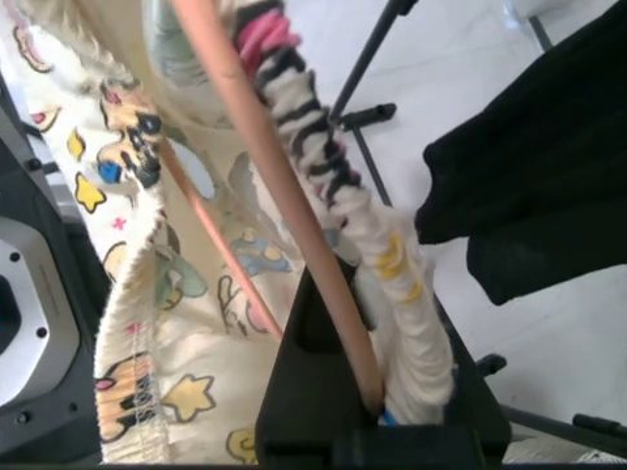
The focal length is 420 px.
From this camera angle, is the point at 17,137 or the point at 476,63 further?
the point at 476,63

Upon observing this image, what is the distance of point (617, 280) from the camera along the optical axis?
1226 millimetres

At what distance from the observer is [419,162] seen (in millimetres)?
1165

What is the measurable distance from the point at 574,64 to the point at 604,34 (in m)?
0.037

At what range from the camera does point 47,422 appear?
312 mm

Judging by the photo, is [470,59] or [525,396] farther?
[470,59]

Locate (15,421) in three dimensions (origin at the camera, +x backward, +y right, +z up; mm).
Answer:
(-309, -219, -137)

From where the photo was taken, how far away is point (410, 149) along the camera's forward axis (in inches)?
45.90

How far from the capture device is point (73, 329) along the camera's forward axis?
0.323 meters

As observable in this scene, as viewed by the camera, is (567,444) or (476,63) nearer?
(567,444)

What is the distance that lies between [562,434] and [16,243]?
73.7cm

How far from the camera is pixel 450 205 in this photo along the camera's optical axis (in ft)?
2.137

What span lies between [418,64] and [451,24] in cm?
19.8

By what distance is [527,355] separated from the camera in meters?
1.115

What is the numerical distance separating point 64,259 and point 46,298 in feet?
0.122

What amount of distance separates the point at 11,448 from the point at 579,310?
1308 mm

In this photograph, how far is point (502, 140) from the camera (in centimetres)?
56.0

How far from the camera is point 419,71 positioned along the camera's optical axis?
4.020ft

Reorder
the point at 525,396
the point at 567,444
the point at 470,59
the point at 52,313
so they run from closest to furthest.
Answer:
the point at 52,313, the point at 567,444, the point at 525,396, the point at 470,59

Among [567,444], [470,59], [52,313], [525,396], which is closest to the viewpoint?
[52,313]

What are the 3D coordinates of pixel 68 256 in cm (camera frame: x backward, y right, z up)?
(-34.4, -19.9, -1.7)

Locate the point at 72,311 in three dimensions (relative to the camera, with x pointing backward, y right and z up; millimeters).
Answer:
(-330, -188, -60)

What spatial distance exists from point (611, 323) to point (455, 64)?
883 mm
